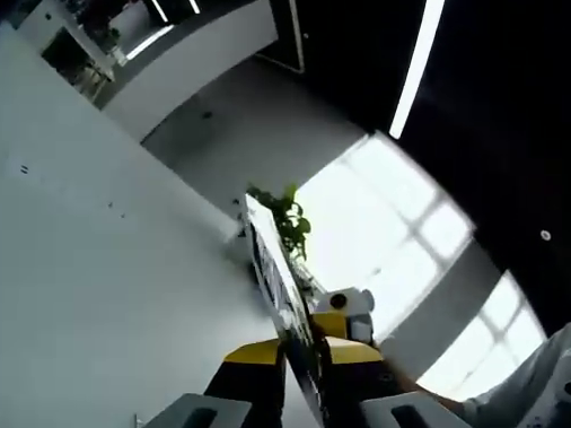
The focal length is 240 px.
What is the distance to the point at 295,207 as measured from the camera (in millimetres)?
1037

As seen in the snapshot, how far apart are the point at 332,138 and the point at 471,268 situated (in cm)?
219.0

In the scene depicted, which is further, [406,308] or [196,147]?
[196,147]

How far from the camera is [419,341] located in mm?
1856

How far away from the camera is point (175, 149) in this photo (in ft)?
8.954

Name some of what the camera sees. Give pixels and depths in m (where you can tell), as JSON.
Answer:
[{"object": "leafy plant", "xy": [290, 225], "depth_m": 0.957}, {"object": "thin patterned board", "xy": [275, 264]}, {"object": "white wall", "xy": [81, 298]}]

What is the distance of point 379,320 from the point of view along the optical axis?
2.035m

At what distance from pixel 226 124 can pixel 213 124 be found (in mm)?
167

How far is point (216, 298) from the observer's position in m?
0.489

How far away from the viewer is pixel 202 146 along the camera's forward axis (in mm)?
2733

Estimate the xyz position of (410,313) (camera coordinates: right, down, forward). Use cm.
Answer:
(123.8, 96.4, 199.2)

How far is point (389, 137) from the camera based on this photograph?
8.680 ft

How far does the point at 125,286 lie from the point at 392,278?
234.6cm

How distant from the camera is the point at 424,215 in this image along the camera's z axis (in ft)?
7.556

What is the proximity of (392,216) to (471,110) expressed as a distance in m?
1.405

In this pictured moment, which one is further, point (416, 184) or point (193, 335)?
point (416, 184)

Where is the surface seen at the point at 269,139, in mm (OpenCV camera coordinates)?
(-195, -878, 2722)

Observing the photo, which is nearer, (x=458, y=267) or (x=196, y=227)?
(x=196, y=227)
